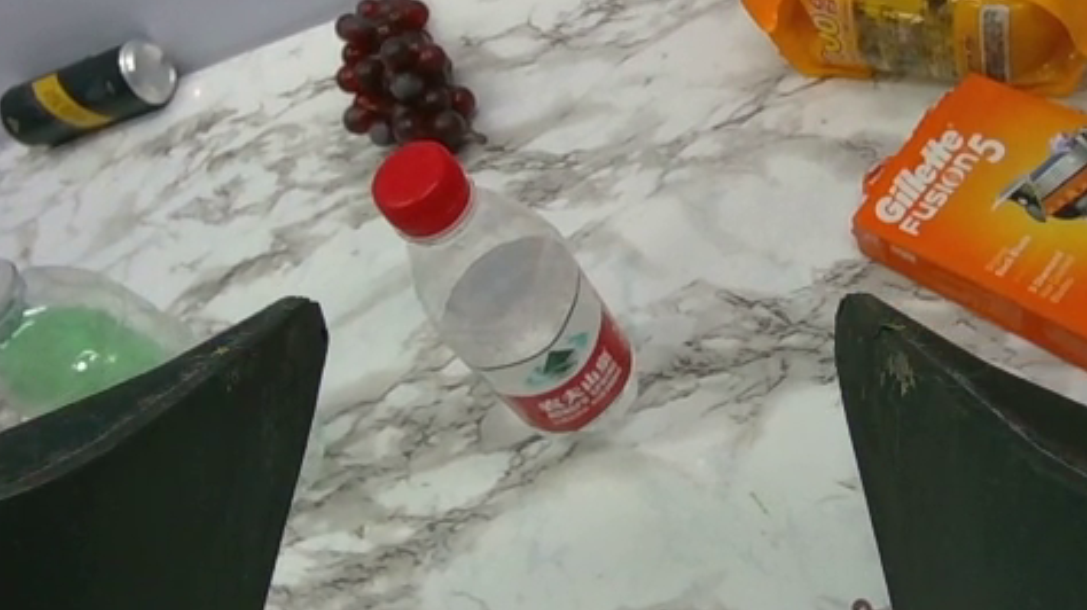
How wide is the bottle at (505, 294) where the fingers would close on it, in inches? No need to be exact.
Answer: Around 2 inches across.
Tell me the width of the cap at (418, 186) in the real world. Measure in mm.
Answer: 31 millimetres, roughly.
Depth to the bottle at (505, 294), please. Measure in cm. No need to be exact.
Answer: It's roughly 34 centimetres from the lens.
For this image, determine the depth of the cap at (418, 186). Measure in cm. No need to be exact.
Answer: The cap at (418, 186) sits about 31 centimetres away.
